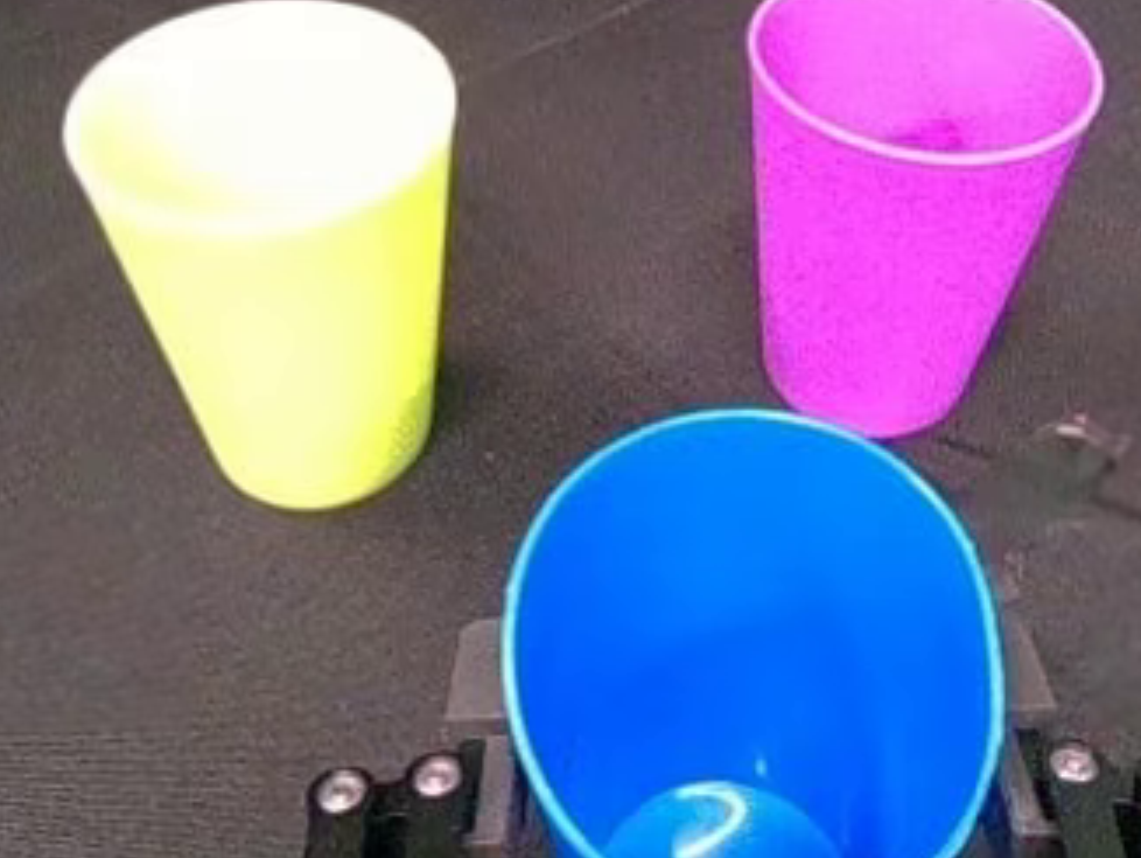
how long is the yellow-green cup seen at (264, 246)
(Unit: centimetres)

Approx. 9 cm.

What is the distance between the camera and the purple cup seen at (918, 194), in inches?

Approx. 9 in.

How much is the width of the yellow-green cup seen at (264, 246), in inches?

Approx. 2 in.

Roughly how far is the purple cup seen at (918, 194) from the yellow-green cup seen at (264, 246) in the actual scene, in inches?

Approx. 4 in.

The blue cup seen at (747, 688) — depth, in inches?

Approx. 8 in.

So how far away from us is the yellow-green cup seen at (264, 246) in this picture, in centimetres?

Approx. 21 cm.

